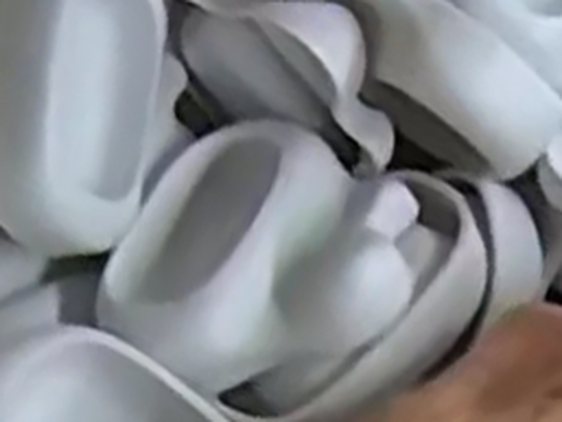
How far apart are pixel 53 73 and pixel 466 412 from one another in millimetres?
102

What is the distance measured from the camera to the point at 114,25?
30.7cm

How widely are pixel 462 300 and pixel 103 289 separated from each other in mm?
71

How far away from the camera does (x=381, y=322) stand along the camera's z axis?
284mm

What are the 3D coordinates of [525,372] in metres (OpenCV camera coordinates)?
(0.041, 0.027, 0.259)

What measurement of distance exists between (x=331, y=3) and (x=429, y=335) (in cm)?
6.7

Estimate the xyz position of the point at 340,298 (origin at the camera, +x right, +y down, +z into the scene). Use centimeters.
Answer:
(1.1, 1.6, 28.2)

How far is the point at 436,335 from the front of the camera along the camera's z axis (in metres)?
0.29

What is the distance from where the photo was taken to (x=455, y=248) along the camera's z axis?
0.964ft

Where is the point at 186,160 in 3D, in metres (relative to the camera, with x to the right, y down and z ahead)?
(-0.020, -0.011, 0.320)

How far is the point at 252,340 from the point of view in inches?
11.32

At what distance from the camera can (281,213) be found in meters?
0.30

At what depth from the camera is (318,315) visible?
0.932 feet

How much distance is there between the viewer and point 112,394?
0.936 ft

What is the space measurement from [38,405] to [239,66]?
87 mm

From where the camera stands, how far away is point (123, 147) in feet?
1.02
